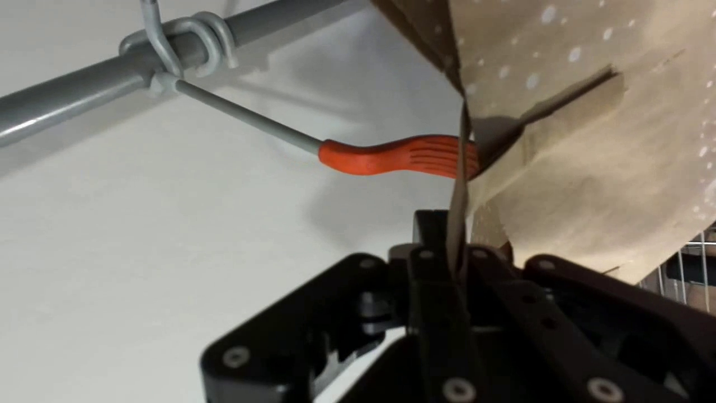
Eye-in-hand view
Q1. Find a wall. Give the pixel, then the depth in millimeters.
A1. column 140, row 268, 463 mm

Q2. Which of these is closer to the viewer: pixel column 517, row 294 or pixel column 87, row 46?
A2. pixel column 517, row 294

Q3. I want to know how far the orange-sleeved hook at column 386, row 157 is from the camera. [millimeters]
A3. 247

